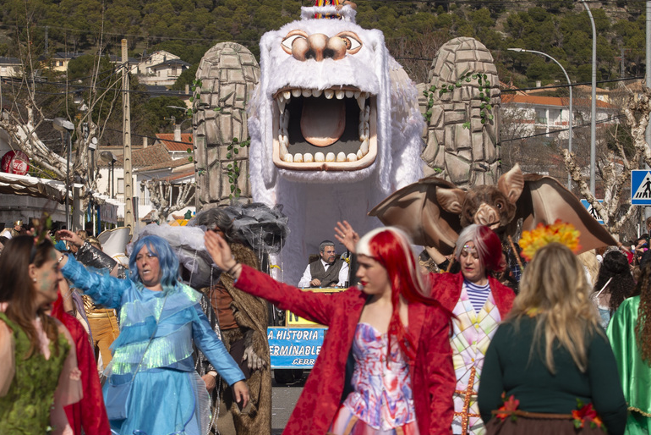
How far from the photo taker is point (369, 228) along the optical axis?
10.1 meters

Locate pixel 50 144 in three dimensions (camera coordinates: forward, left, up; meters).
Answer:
(52.97, 11.96, 3.18)

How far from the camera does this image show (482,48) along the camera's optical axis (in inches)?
424

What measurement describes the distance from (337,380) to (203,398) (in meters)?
2.29

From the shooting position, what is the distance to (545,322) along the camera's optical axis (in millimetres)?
4183

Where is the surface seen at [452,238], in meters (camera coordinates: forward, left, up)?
(7.24, -0.74, -0.12)

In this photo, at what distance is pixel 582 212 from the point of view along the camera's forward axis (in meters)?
6.90

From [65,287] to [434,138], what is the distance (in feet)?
15.8

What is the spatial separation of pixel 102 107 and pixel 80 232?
123ft

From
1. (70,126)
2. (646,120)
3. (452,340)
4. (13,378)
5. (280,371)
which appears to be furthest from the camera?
(70,126)

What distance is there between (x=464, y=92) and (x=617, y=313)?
416 centimetres

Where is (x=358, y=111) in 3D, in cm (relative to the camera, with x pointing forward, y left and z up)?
(975, -26, 84)

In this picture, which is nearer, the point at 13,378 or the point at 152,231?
the point at 13,378

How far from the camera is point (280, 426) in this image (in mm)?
9769

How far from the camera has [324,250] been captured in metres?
10.7

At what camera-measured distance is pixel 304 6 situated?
10.3 metres

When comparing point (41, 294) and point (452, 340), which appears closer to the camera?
point (41, 294)

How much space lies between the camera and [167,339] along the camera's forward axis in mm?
6092

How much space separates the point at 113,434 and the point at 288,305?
195 centimetres

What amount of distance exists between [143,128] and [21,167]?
131ft

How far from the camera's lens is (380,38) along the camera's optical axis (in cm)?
969

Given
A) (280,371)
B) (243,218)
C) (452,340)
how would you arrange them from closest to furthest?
(452,340) < (243,218) < (280,371)
